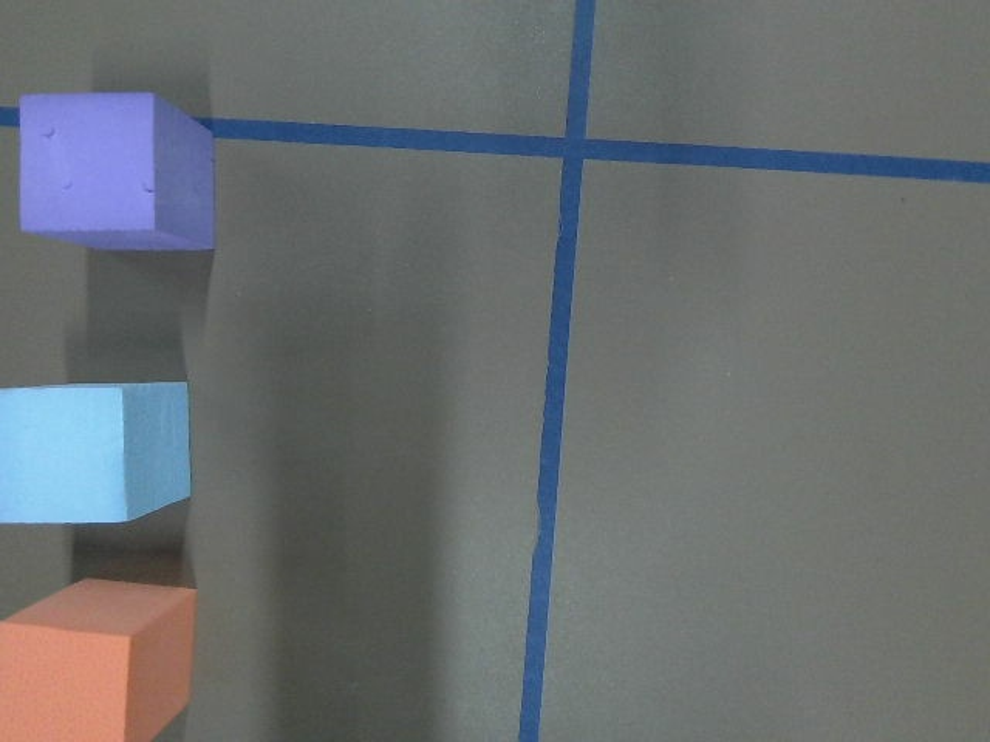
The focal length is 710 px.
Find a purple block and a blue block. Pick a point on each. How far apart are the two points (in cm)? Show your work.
Purple block: at (115, 163), depth ≈ 31.0 cm
Blue block: at (90, 452), depth ≈ 31.2 cm
Gap in the image plane ≈ 12.7 cm
Depth gap = 31.2 - 31.0 = 0.2 cm
Total distance = √(gap in the image plane² + depth gap²) = √(12.7² + 0.2²) = 12.7 cm
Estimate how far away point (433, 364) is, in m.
0.37
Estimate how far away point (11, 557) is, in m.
0.38
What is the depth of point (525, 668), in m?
0.37
